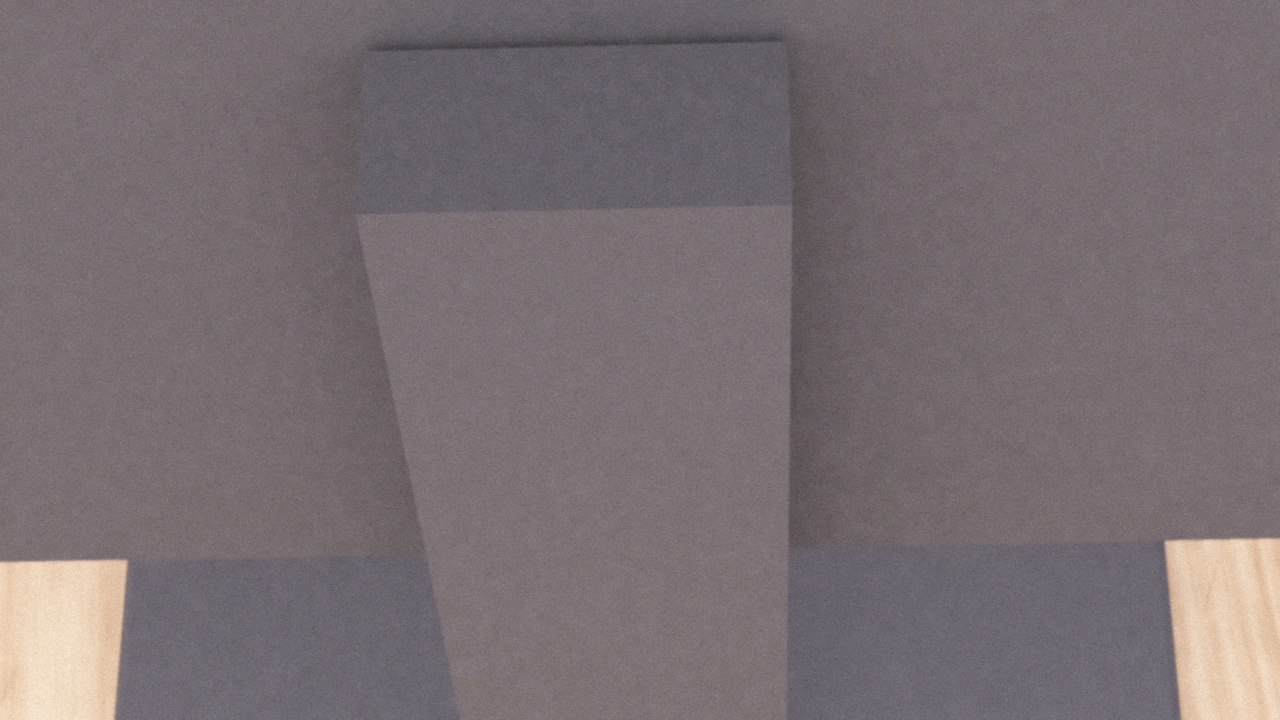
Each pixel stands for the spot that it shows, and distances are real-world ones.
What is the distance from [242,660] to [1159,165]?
0.289m

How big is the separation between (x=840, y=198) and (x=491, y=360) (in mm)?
55

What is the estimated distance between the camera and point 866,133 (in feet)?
1.445

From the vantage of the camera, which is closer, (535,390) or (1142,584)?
(535,390)

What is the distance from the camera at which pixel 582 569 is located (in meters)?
0.497

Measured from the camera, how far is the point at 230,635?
2.223 ft

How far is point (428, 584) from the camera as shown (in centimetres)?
68.2

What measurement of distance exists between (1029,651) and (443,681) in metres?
0.121

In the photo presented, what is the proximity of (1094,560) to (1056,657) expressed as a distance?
2.4 cm

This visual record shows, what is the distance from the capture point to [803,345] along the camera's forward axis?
19.32 inches

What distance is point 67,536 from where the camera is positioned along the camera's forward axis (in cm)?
54.6

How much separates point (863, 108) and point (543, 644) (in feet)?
0.412

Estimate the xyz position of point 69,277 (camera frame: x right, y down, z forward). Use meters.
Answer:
(-0.083, -0.012, 0.473)

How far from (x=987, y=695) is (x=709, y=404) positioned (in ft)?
0.757

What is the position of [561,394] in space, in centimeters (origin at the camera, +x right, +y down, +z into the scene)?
(-1.1, 0.5, 44.9)

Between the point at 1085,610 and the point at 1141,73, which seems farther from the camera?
the point at 1085,610

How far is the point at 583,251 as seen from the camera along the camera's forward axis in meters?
0.416

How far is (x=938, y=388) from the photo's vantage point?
0.502 metres

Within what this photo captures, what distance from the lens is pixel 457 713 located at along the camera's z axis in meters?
0.667

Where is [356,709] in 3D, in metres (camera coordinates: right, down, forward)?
(-0.058, 0.072, 0.668)
